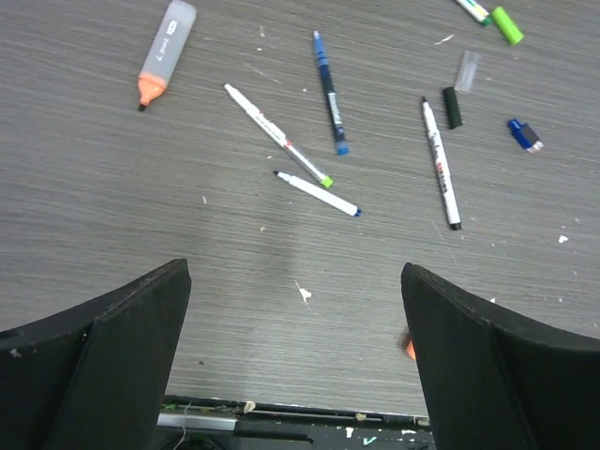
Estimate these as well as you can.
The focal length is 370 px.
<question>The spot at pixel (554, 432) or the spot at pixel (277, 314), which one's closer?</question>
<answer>Out of the spot at pixel (277, 314) and the spot at pixel (554, 432), closest to the camera is the spot at pixel (554, 432).</answer>
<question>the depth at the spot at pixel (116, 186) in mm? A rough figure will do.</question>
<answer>Seen from the camera, the spot at pixel (116, 186) lies at a depth of 309 millimetres.</answer>
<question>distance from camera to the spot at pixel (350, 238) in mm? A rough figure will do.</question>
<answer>From the viewpoint of this photo, the spot at pixel (350, 238) is 342 millimetres away.</answer>
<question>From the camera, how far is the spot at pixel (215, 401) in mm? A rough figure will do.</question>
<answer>The estimated depth of the spot at pixel (215, 401) from the camera is 314 millimetres.</answer>
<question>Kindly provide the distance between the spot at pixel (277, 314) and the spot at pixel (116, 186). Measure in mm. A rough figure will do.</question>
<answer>The distance from the spot at pixel (277, 314) to the spot at pixel (116, 186) is 176 millimetres.</answer>
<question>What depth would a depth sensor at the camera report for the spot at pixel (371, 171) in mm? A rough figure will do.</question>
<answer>From the viewpoint of this photo, the spot at pixel (371, 171) is 349 millimetres away.</answer>
